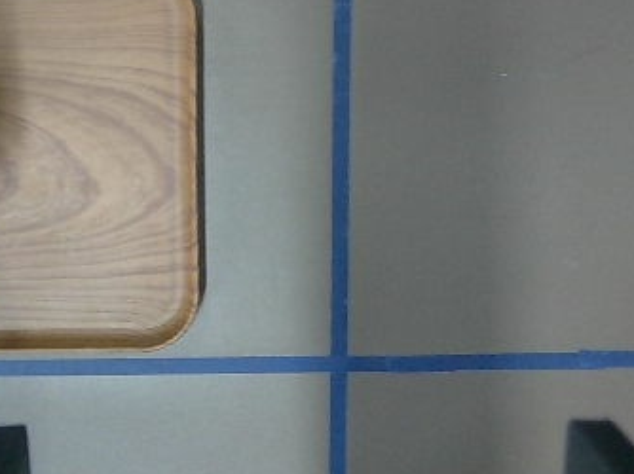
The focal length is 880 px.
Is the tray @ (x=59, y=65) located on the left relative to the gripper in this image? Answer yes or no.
Yes
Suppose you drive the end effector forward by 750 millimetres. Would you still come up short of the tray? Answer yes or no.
No
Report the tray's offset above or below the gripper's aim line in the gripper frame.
Up: 56 millimetres
